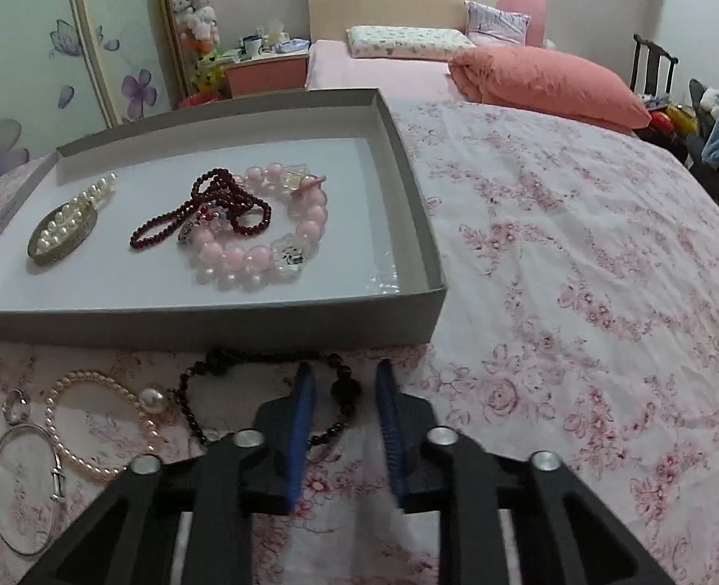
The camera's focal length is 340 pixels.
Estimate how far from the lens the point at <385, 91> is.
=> Roughly 1.10 m.
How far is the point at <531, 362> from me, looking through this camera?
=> Roughly 0.13 m.
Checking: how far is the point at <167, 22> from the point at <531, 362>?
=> Roughly 2.38 m.
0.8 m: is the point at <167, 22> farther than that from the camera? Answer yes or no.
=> Yes.
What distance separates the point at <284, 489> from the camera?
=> Roughly 0.06 m.
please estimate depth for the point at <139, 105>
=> Roughly 1.32 m.
